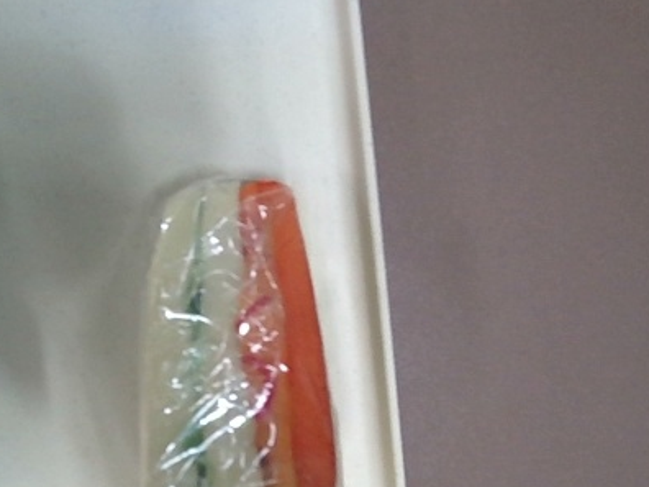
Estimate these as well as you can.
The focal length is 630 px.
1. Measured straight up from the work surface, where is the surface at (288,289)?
About 3.8 centimeters
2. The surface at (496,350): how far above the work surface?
About 0.0 centimeters
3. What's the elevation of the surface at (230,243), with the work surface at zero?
About 3.4 centimeters
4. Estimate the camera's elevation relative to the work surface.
About 21.3 centimeters
